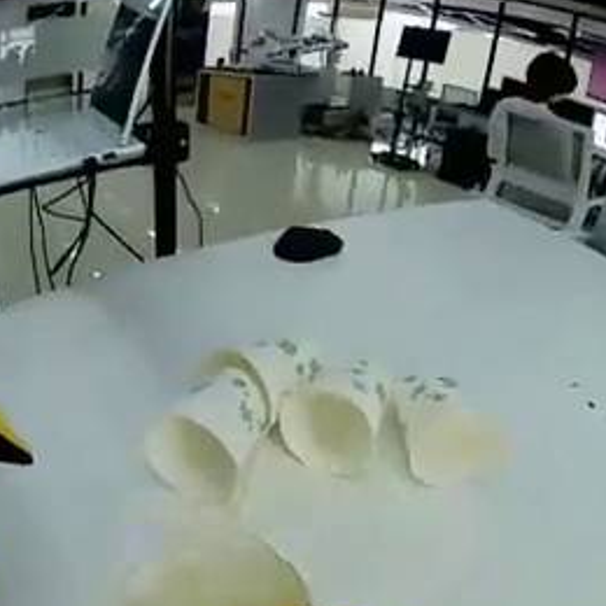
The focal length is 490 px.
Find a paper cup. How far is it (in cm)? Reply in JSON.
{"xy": [201, 444], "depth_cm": 30.9}
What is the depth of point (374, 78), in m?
4.378
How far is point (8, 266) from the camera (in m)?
2.086
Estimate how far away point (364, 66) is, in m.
4.665
